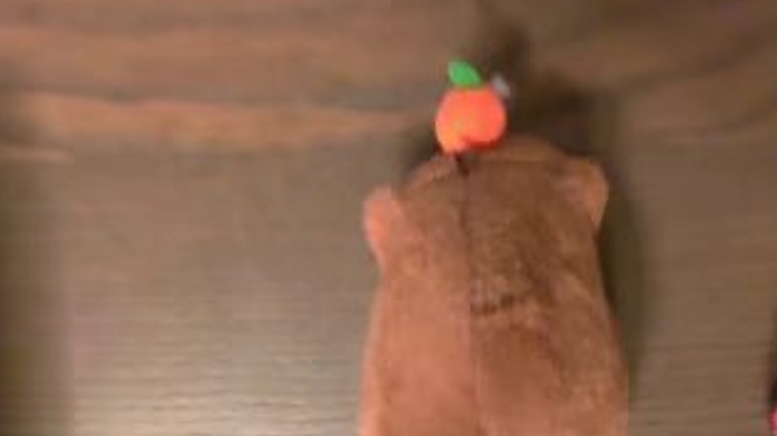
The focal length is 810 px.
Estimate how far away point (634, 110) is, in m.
0.28
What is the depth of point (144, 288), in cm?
29.8
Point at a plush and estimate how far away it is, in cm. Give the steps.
Pixel: (493, 417)
Endpoints: (369, 328), (614, 328)
Span in the image = 614 − 369 = 245 px
Real span ≈ 7.1 cm
Distance from the camera = focal length × real span / span in the image = 810 × 7.1 / 245 = 23.5 cm
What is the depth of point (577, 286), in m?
0.23
